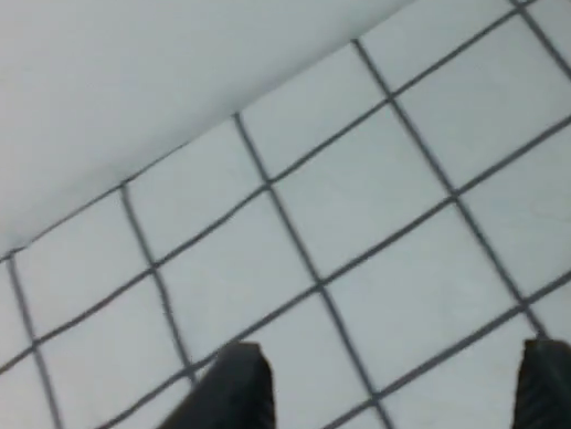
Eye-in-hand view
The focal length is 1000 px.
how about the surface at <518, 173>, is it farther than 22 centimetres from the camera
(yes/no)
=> Yes
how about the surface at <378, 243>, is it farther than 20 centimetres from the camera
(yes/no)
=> Yes
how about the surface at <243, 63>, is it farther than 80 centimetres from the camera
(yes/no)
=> No
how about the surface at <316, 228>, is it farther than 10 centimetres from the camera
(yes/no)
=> Yes
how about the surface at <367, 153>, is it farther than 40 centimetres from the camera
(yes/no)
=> No
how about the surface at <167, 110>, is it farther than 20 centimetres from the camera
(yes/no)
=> Yes
